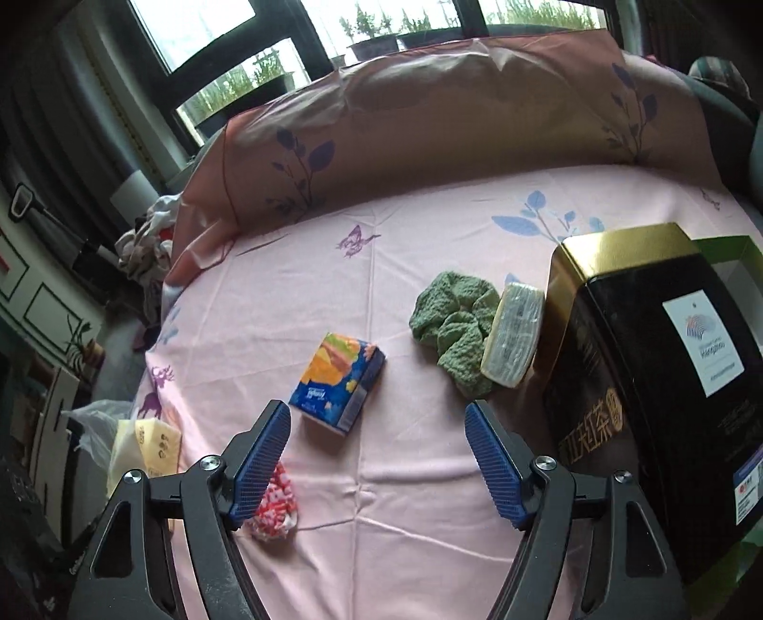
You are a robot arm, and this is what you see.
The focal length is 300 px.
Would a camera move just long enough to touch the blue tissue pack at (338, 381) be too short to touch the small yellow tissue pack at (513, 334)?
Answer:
no
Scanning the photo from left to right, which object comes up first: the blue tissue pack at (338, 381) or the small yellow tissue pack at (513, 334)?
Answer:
the blue tissue pack
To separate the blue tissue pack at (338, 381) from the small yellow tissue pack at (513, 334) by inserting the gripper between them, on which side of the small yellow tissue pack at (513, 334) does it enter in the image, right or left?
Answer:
left
